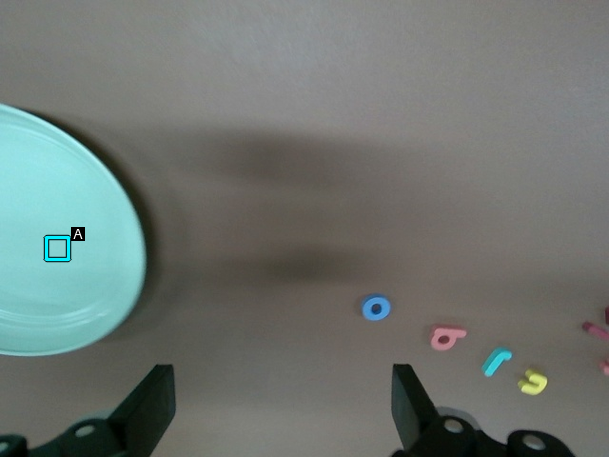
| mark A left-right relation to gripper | Left |
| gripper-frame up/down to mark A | Up 4 cm |
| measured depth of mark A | 30 cm |
